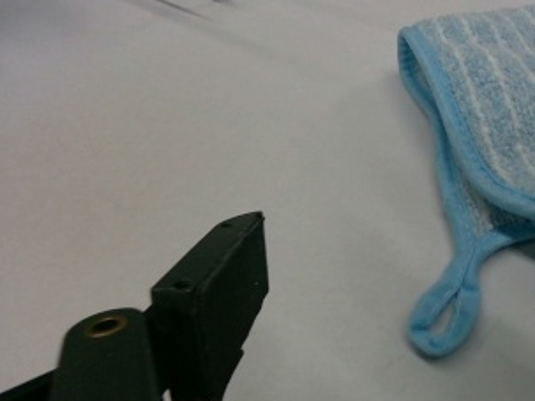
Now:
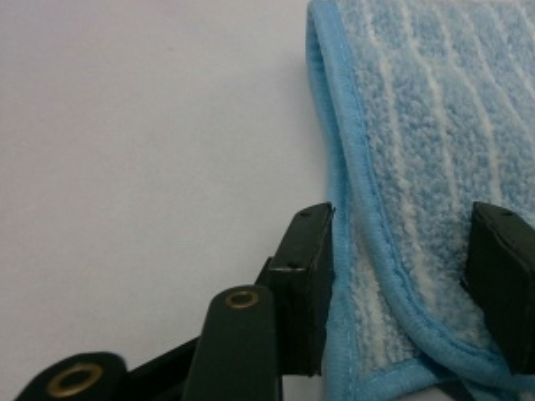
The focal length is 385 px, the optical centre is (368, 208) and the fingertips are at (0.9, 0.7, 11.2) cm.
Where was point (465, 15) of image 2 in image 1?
[506, 18]
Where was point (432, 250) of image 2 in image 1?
[502, 153]
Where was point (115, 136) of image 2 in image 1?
[272, 143]
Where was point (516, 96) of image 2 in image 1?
out of view
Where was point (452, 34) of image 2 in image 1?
[499, 30]
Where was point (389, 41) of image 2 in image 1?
[456, 40]
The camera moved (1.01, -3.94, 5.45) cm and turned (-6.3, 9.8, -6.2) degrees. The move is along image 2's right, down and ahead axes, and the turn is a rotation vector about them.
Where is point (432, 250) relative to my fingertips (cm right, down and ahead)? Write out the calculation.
Same point in image 1: (502, 153)
Lens distortion: small
With the camera's turn undone = (502, 153) rotated by (6.3, -9.8, 6.2) degrees = (441, 123)
Shift in y = 123 - 250 = -127 px
Pixels from centre = 123 - 208 = -85 px
Depth = (focal length * move down - pixels from centre * move ahead) / shift = (385 * (-3.94) - (-85) * 5.45) / (-127) = (-1516.9 - (-463.25)) / (-127) = -1053.65 / (-127) = 8.3 cm
Right of the camera = (x - centre x) * depth / focal length = (432 - 368) * 8.3 / 385 = 1.4 cm
Down from the camera = (y - centre y) * depth / focal length = (250 - 208) * 8.3 / 385 = 0.9 cm
From the fingertips = (right, down, depth) - fingertips = (1.4, 0.9, 8.3) - (0.9, 0.7, 11.2) = (0.5, 0.2, -2.9) cm
Between the fingers? maybe
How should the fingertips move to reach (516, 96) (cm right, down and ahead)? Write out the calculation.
Same point in image 1: out of view, so can't triangulate
Estimated depth ~ 11.8 cm
Right of the camera = (x - centre x) * depth / focal length = (516 - 368) * 11.8 / 385 = 4.5 cm
Down from the camera = (y - centre y) * depth / focal length = (96 - 208) * 11.8 / 385 = -3.4 cm
From the fingertips = (right, down, depth) - fingertips = (4.5, -3.4, 11.8) - (0.9, 0.7, 11.2) = (3.6, -4.1, 0.6) cm
Between the fingers? no
